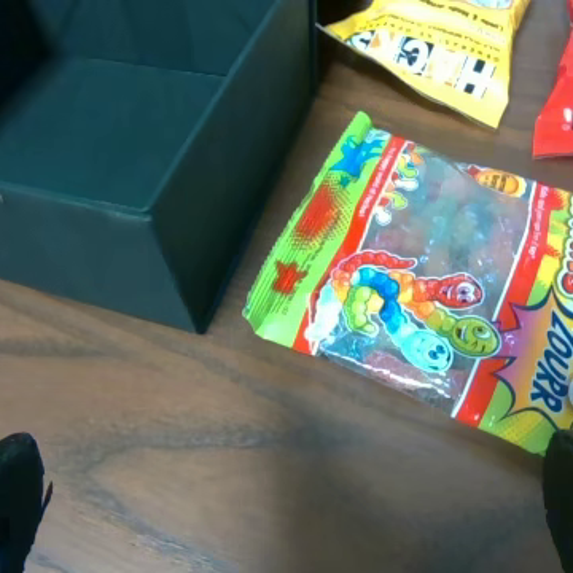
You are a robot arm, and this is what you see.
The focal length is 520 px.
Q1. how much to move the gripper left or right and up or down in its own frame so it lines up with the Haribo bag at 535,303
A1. Aligning the claw with the Haribo bag at 535,303 in the gripper's own frame takes 9.8 centimetres right and 2.0 centimetres down.

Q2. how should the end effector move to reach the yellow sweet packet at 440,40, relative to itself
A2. You'd move 8.8 centimetres right, 7.6 centimetres up and 25.9 centimetres forward.

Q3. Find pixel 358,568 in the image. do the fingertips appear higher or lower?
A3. The fingertips are higher in the image.

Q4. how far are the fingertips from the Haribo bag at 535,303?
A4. 14.9 centimetres in a straight line.

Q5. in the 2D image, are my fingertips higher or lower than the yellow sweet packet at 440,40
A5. In the 2D image, the fingertips appear lower than the yellow sweet packet at 440,40.

